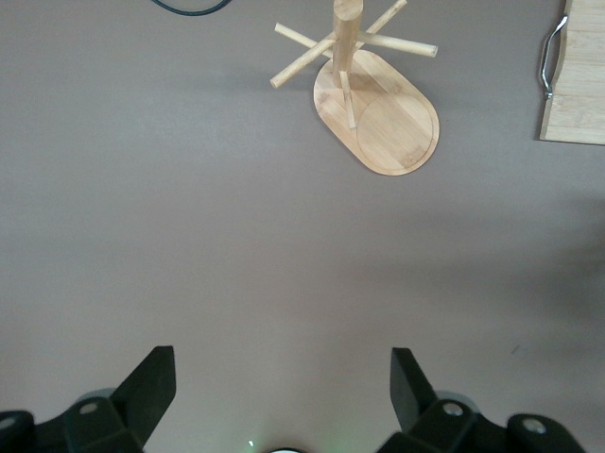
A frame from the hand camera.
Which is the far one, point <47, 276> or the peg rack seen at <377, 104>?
Point <47, 276>, I'd say.
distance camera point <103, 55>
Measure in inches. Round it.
I'd estimate 23 inches.
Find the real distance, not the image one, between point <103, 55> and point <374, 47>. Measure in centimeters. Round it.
Approximately 44 centimeters.
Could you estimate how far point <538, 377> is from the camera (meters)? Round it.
About 0.65 meters from the camera.
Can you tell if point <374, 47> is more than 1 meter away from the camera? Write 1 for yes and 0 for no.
0
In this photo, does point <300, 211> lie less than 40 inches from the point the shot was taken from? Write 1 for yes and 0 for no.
1
